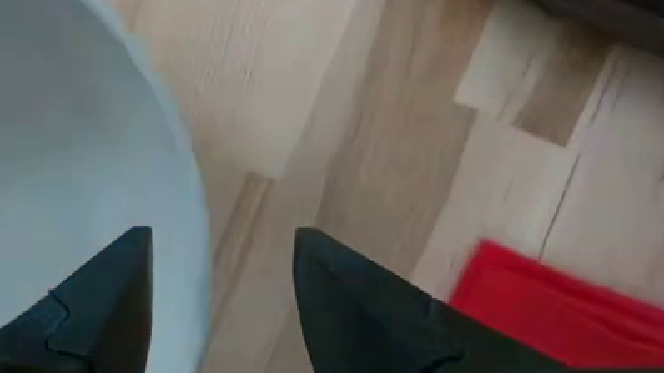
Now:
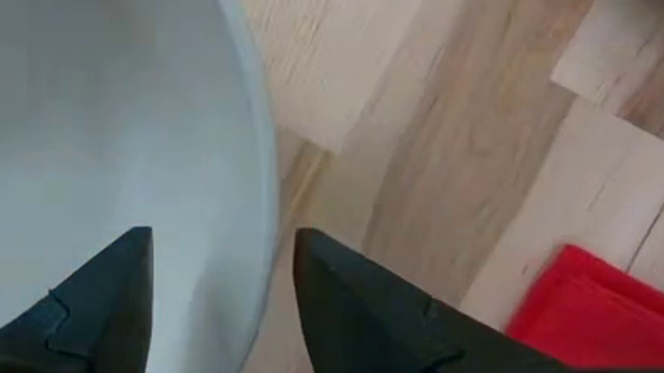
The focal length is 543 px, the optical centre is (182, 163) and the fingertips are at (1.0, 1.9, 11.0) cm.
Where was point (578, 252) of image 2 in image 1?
[494, 246]
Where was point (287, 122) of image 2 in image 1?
[232, 159]
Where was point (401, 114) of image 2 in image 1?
[330, 141]
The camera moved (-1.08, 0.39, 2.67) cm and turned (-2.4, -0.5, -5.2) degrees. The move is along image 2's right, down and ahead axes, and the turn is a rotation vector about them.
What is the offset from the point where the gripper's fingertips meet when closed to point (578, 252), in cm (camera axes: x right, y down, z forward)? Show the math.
Match in image 1: (494, 246)
Lens distortion: small
With the camera's turn undone = (494, 246) rotated by (2.4, 0.5, 5.2) degrees = (490, 251)
Disparity in x = 490 - 578 = -88 px
Pixels from centre = 490 - 182 = 308 px
Depth = (focal length × move right - pixels from centre × move ahead) / disparity = (543 × (-1.08) - 308 × 2.67) / (-88) = (-586.44 - 822.36) / (-88) = -1408.8 / (-88) = 16.0 cm
Right of the camera ≈ 11.8 cm
Down from the camera ≈ 2.7 cm
From the fingertips = (right, down, depth) - fingertips = (11.8, 2.7, 16.0) - (1.0, 1.9, 11.0) = (10.8, 0.8, 5.0) cm
Between the fingers? no
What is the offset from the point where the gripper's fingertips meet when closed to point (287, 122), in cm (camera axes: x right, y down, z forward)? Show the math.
Match in image 1: (232, 159)
Lens distortion: small
With the camera's turn undone = (232, 159) rotated by (2.4, 0.5, 5.2) degrees = (238, 141)
Disparity in x = 238 - 287 = -49 px
Pixels from centre = 238 - 182 = 56 px
Depth = (focal length × move right - pixels from centre × move ahead) / disparity = (543 × (-1.08) - 56 × 2.67) / (-49) = (-586.44 - 149.52) / (-49) = -735.96 / (-49) = 15.0 cm
Right of the camera = (x - centre x) × depth / focal length = (287 - 182) × 15.0 / 543 = 2.9 cm
Down from the camera = (y - centre y) × depth / focal length = (122 - 163) × 15.0 / 543 = -1.1 cm
From the fingertips = (right, down, depth) - fingertips = (2.9, -1.1, 15.0) - (1.0, 1.9, 11.0) = (1.9, -3.0, 4.0) cm
Between the fingers? no
